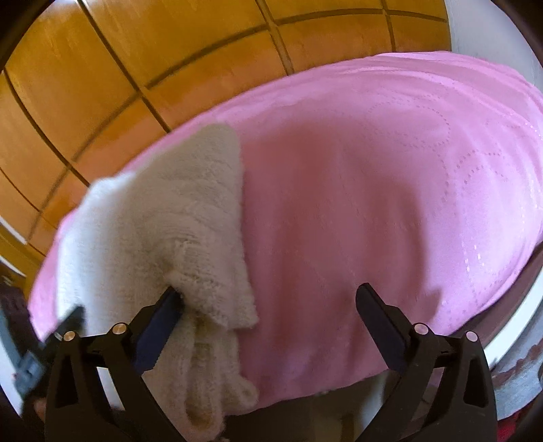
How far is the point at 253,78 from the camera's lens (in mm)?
450

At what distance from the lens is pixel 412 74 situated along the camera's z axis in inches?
9.82

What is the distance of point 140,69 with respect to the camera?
337 mm

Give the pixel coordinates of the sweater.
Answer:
(163, 231)

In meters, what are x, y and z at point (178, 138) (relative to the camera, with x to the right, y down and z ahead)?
(-0.217, -0.203, 0.415)

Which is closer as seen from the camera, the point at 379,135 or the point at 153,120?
the point at 379,135

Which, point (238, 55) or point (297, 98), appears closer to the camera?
point (297, 98)

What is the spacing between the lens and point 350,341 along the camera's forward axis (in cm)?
11.1

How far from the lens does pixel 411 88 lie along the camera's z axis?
0.715ft

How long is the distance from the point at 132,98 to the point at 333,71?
1.694ft

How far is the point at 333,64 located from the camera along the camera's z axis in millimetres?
412

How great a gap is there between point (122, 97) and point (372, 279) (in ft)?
2.150

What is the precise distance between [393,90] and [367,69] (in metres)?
0.173

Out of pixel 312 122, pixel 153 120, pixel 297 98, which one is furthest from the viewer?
pixel 153 120

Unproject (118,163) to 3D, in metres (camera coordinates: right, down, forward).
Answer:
(-0.491, -0.203, 0.514)

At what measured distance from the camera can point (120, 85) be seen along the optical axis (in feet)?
1.131

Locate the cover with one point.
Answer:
[390,190]

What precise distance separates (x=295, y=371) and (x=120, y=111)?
2.187 feet

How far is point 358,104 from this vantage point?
0.221 m
